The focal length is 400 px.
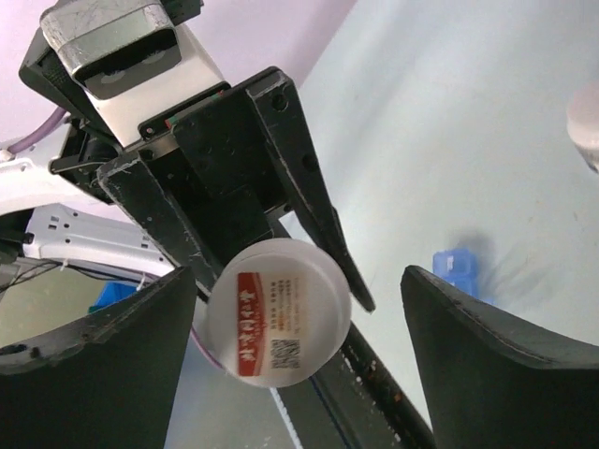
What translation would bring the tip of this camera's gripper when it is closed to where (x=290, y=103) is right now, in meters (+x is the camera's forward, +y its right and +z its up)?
(0.040, -0.004, 0.075)

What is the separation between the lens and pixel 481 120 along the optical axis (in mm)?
467

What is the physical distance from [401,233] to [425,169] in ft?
0.281

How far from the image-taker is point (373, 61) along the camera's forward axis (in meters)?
0.646

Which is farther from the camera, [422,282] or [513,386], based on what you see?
[422,282]

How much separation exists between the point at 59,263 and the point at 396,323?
1.406 ft

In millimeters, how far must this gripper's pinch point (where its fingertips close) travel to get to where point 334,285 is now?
32

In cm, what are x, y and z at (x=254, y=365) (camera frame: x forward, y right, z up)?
(12.1, -1.4, -4.3)

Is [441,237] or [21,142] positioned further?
[441,237]

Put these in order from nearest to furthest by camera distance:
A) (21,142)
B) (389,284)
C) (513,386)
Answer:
1. (513,386)
2. (21,142)
3. (389,284)

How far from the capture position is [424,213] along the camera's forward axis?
1.586 feet

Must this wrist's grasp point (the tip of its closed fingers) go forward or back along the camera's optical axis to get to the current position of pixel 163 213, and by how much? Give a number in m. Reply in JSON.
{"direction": "forward", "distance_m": 0.038}

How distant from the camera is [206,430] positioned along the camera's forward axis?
65.4 cm

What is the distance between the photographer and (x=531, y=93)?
433 millimetres

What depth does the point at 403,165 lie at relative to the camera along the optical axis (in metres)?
0.530

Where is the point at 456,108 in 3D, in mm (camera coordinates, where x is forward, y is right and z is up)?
(499, 195, 145)

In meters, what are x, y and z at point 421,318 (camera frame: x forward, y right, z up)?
(0.123, 0.038, -0.029)

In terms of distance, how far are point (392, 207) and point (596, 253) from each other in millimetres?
230

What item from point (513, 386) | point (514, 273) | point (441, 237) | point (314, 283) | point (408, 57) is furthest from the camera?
point (408, 57)

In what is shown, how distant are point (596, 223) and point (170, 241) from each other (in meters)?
0.358

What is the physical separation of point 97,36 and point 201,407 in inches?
26.32

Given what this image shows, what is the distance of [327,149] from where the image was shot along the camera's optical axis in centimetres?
66.3

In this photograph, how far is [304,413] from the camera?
51.3 cm

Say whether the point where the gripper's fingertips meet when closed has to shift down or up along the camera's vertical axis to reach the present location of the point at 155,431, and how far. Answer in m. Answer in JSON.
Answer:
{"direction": "down", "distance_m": 0.038}

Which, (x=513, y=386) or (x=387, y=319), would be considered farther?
(x=387, y=319)

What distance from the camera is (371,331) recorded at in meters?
0.485
